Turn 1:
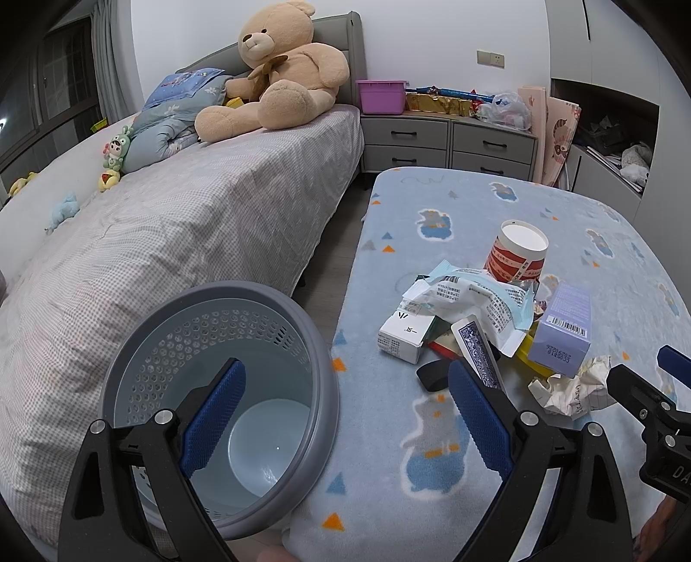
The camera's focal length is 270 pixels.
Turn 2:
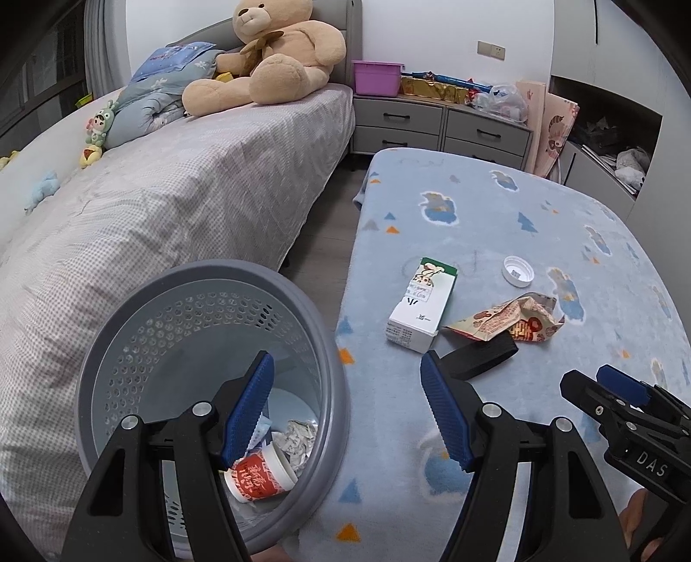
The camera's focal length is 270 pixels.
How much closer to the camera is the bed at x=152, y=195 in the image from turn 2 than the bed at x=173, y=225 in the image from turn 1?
62 mm

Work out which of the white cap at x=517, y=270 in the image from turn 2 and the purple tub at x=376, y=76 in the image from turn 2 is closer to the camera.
the white cap

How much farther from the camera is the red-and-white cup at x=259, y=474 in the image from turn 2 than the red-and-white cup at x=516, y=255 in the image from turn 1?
46 mm

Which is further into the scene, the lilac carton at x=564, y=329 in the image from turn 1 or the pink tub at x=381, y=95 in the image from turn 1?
the pink tub

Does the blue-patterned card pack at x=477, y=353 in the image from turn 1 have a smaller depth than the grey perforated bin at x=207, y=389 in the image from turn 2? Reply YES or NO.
YES

